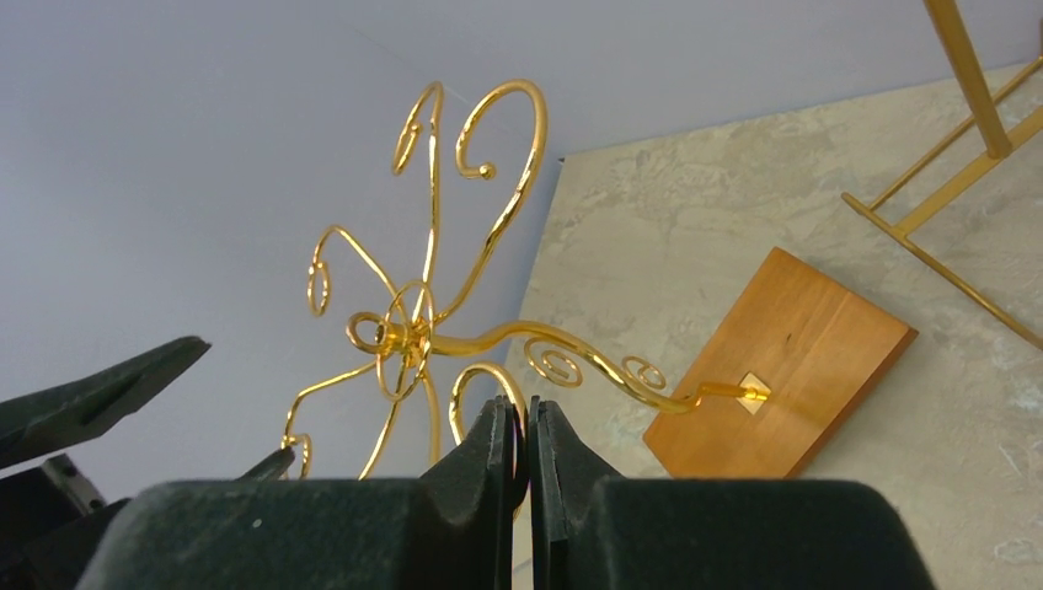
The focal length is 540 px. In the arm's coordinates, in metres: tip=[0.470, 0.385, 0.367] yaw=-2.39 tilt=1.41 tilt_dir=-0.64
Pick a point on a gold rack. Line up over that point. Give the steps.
Gold rack: pixel (1005, 140)
Going straight down, the gripper lands at: (929, 554)
Gap right in the picture: about 0.143 m
Gap up in the picture: about 0.206 m
Picture right, in the arm's axes = (cos(yaw), sin(yaw)) = (cos(-2.39), sin(-2.39)) = (-0.731, -0.683)
Picture up, in the arm's axes = (-sin(yaw), cos(yaw)) = (0.683, -0.731)
Move = gap right * picture right + gap up * picture up = 0.143 * (-0.731, -0.683) + 0.206 * (0.683, -0.731) = (0.036, -0.248) m
New position = tip + move = (0.470, 0.385) + (0.036, -0.248) = (0.506, 0.137) m
Length of the move = sqrt(0.036^2 + (-0.248)^2) = 0.251 m
Lined up to begin with (within 0.02 m)? 0.251 >= 0.02, so no
